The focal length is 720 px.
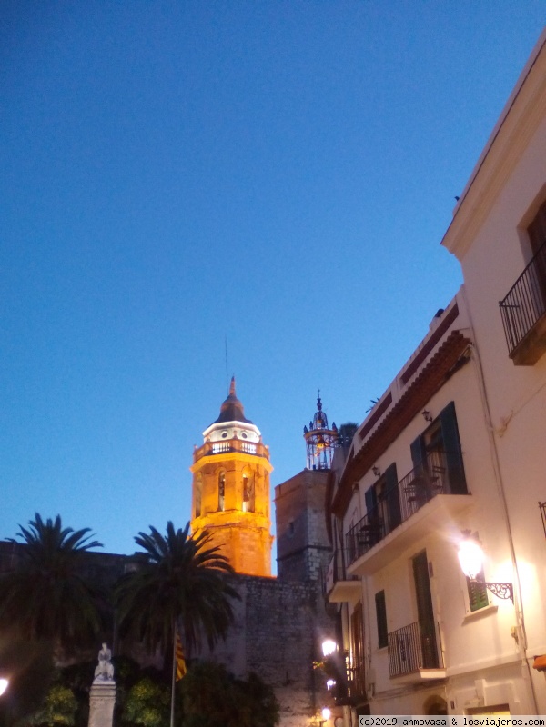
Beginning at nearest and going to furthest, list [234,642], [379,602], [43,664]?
1. [379,602]
2. [43,664]
3. [234,642]

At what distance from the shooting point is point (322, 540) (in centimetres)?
4319

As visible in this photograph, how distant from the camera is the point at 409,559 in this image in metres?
14.3

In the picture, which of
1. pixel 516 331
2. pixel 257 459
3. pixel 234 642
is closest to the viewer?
pixel 516 331

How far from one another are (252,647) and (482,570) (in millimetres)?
27988

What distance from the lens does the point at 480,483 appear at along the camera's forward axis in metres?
11.6

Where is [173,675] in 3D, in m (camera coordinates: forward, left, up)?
(27.64, 3.82, -11.98)

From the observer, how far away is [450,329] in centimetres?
1356

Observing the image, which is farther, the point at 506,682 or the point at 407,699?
the point at 407,699

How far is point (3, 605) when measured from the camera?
27969mm

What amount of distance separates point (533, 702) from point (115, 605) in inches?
983

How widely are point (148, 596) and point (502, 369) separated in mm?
23045

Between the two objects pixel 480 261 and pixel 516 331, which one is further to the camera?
pixel 480 261

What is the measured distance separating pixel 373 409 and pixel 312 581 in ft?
81.5

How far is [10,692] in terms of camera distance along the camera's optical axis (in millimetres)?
26000

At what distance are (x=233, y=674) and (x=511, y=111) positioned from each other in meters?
28.8

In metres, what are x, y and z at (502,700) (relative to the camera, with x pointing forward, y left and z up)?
(10.34, -3.29, -4.83)

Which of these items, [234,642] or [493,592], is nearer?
[493,592]

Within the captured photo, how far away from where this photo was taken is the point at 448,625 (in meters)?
12.3

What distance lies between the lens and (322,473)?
45000 mm

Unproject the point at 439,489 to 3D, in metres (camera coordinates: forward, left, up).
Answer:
(12.67, -2.92, -2.21)

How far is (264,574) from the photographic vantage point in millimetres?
51094

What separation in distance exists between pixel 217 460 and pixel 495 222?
44.5 metres
